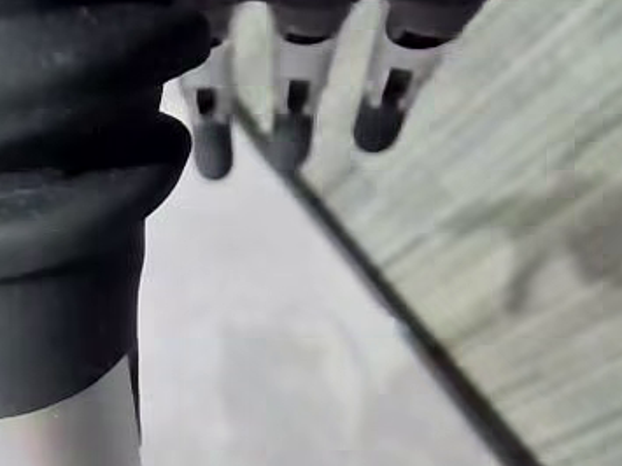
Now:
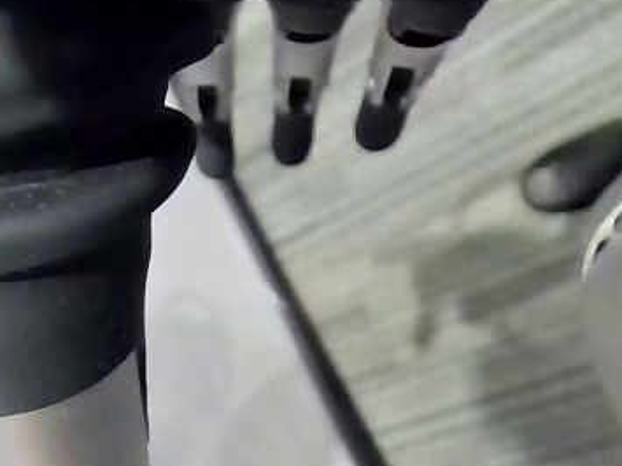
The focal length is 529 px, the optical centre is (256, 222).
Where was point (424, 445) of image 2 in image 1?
[595, 456]
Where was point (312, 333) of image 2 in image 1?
[440, 352]
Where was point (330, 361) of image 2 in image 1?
[466, 380]
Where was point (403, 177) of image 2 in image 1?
[508, 171]
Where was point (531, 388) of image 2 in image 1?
out of view
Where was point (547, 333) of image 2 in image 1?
out of view
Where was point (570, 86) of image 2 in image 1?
out of view
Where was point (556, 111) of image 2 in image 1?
out of view
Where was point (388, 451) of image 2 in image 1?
out of view
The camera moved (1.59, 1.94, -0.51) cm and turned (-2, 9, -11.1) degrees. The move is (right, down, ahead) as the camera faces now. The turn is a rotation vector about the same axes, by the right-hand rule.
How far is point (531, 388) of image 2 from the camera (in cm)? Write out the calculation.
In image 1: out of view, so can't triangulate
Depth ≈ 54.1 cm
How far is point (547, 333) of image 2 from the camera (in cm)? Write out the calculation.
In image 1: out of view, so can't triangulate
Depth ≈ 53.1 cm
